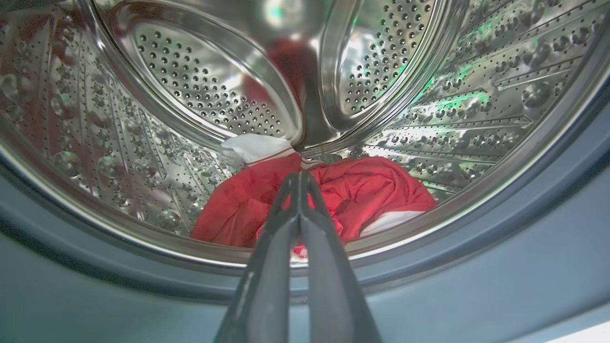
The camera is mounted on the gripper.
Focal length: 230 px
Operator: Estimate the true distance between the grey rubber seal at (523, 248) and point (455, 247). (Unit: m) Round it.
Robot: 0.04 m
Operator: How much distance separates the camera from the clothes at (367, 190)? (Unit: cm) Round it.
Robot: Roughly 29 cm from the viewpoint.
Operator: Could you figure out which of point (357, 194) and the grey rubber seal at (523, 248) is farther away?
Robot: Point (357, 194).
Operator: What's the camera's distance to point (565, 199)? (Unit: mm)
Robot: Approximately 137 mm.
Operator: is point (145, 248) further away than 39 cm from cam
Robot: No.
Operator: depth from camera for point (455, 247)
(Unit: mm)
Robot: 183 mm.
